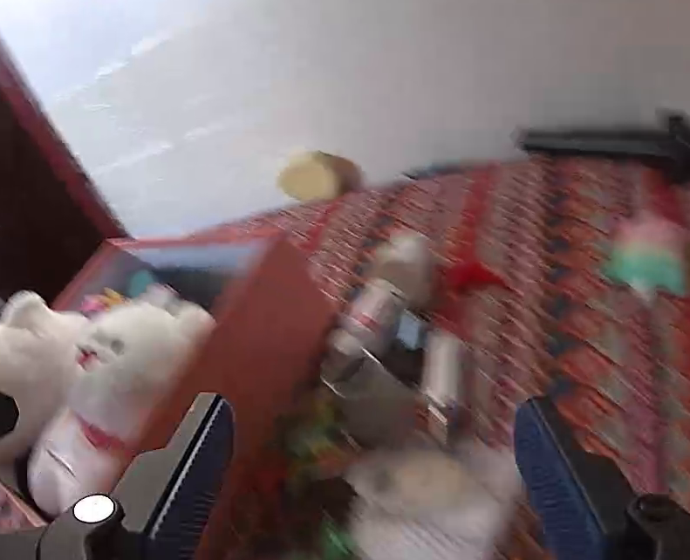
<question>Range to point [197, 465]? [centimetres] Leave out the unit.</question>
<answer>9.7</answer>
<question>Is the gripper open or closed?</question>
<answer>Open</answer>
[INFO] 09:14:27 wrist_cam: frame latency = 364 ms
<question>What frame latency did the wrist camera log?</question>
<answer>364 ms</answer>
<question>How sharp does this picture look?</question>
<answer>It is quite blurry, as if the camera was moving.</answer>
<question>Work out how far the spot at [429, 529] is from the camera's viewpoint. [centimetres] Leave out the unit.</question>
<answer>30.3</answer>
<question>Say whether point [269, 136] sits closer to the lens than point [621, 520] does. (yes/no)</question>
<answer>No.</answer>
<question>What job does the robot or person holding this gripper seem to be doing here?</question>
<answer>Probably tidying toys and other items</answer>
